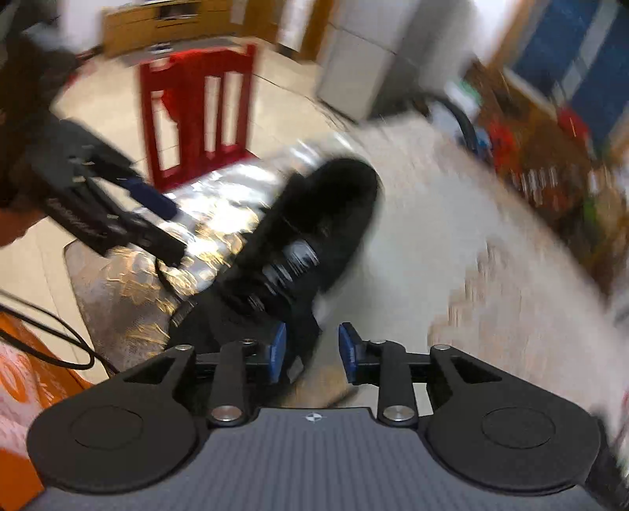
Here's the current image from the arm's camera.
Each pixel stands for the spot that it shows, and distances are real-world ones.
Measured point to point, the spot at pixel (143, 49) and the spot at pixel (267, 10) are 1.632 meters apart.
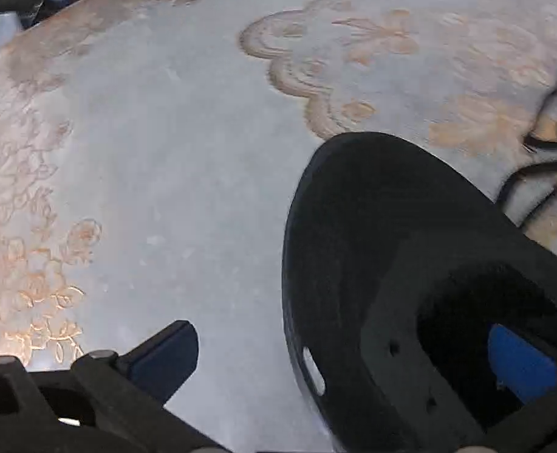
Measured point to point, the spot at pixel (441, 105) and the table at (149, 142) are 0.186 meters apart.
